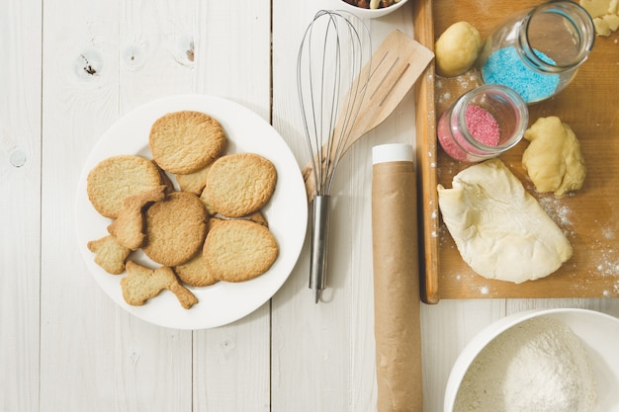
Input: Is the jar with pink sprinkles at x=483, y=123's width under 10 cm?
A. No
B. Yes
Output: B
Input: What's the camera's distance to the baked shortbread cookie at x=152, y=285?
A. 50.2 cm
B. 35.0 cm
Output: A
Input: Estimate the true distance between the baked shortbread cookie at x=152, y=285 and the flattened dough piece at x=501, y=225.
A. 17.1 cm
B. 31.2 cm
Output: B
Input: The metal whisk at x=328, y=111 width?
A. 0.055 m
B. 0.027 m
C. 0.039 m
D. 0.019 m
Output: A
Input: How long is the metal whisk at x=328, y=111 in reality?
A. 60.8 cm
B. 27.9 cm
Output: B
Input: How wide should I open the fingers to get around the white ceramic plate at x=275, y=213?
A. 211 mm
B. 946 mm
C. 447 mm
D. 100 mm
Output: A
